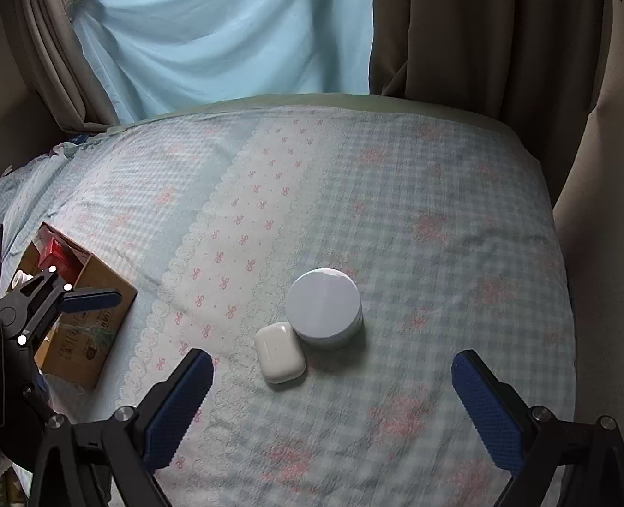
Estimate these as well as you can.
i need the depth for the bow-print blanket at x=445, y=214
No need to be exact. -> 13in.
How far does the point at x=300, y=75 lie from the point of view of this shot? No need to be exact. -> 29in.
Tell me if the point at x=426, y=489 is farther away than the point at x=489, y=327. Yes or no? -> No.
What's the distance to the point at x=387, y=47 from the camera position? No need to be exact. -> 18in.
